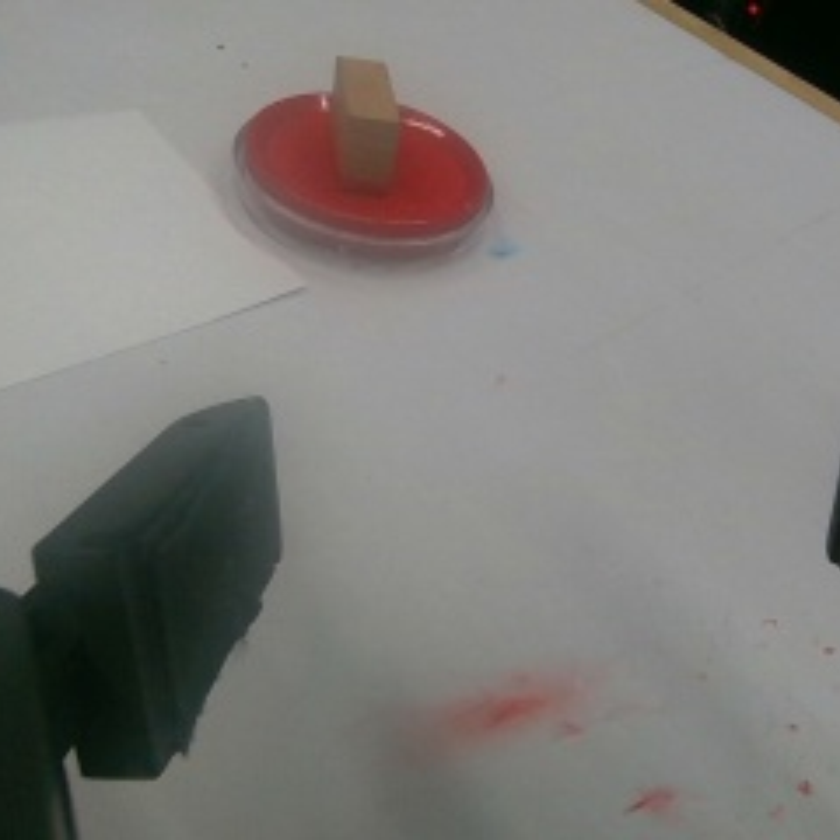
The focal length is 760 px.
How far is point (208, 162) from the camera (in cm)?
24.0
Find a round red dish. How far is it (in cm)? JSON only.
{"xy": [418, 218], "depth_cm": 22.2}
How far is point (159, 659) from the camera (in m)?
0.067
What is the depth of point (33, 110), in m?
0.235
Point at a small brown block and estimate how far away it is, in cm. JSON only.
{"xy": [365, 110], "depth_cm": 20.9}
